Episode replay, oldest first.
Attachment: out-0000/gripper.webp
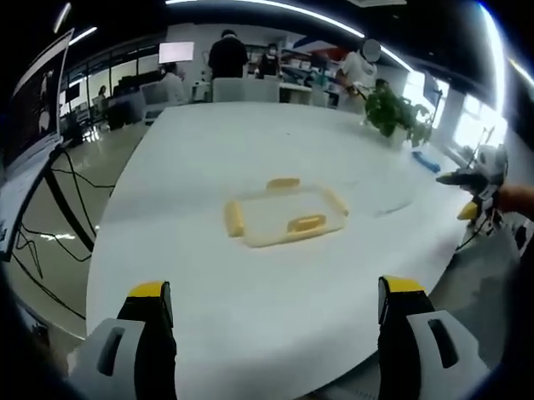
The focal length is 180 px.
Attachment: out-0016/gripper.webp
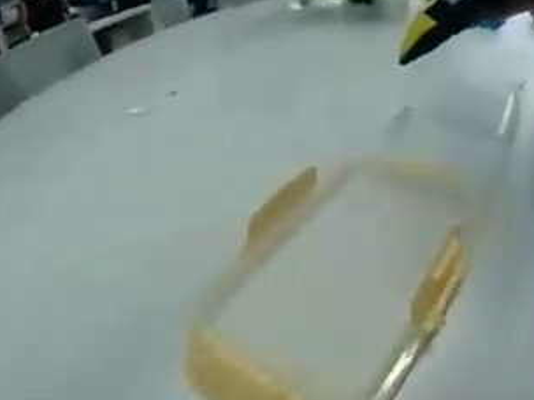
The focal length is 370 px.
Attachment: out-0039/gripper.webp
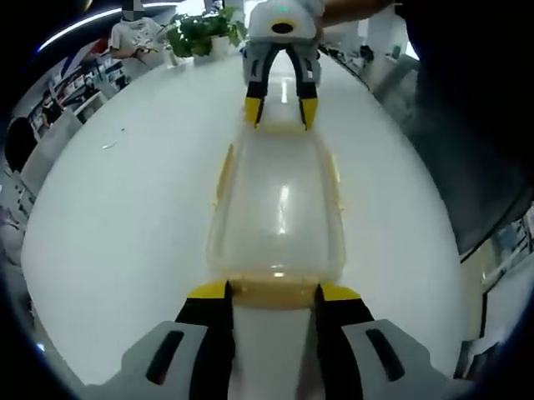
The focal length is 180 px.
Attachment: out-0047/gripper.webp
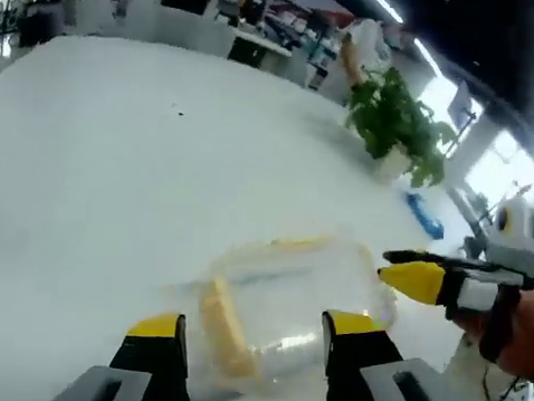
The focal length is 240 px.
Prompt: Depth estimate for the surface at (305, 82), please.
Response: 215.0 cm

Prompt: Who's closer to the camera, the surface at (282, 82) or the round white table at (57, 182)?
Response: the round white table at (57, 182)

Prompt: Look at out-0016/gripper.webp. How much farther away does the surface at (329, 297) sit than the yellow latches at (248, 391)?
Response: 3.7 cm

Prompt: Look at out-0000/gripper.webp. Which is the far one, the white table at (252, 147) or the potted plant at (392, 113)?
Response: the potted plant

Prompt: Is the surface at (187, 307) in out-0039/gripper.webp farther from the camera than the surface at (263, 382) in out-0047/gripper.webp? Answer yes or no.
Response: no

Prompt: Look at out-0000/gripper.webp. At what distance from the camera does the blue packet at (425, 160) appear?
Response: 63.0 cm

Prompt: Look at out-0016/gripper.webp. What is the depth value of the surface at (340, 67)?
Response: 48.0 cm

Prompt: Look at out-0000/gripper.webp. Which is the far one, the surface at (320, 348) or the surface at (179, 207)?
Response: the surface at (179, 207)

